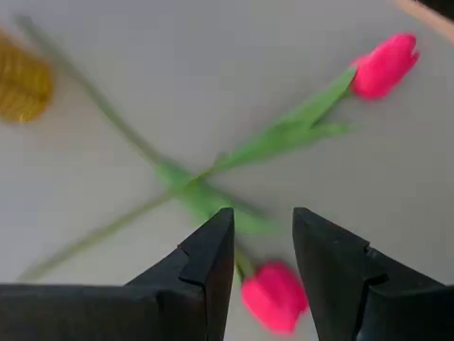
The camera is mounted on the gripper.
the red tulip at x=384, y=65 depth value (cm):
19
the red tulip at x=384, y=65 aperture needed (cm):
3
